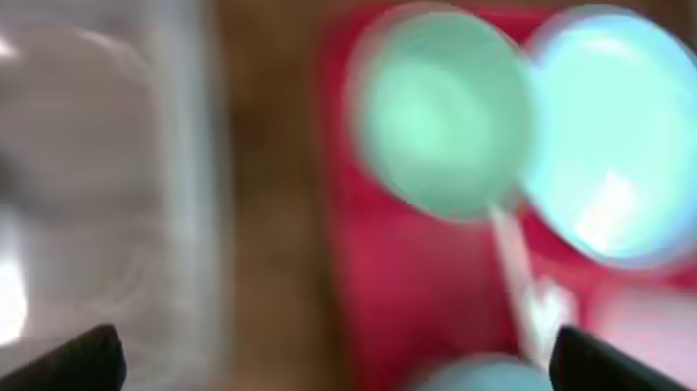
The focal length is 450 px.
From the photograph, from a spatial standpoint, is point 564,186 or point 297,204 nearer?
point 297,204

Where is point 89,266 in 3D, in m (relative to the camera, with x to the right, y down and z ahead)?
(-0.131, 0.036, 0.224)

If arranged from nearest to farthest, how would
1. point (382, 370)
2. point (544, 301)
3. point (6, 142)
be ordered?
point (6, 142) → point (382, 370) → point (544, 301)

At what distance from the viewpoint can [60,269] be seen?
220 mm

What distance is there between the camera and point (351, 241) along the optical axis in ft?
0.892

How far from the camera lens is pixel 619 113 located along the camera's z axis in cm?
34.5

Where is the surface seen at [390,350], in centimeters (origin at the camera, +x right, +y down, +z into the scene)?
(2.6, 9.4, 27.5)

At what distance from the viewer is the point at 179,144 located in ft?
0.799

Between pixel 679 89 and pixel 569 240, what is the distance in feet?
0.548

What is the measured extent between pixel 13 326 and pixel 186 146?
0.391 feet

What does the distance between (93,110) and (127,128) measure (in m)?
0.018

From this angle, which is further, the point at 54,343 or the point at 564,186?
the point at 564,186

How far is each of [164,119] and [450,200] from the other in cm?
17.1

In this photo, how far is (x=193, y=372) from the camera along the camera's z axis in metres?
0.237

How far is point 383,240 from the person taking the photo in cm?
27.9

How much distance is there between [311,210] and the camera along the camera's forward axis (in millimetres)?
265

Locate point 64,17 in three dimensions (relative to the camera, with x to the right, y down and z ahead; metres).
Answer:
(-0.146, -0.091, 0.225)

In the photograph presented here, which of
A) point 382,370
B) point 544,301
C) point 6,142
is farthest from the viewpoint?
point 544,301

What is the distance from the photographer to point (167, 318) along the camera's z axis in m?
0.234

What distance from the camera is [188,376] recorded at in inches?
9.28

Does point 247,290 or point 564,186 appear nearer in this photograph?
point 247,290

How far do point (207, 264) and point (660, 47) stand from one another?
14.31 inches

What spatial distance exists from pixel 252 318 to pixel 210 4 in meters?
0.179
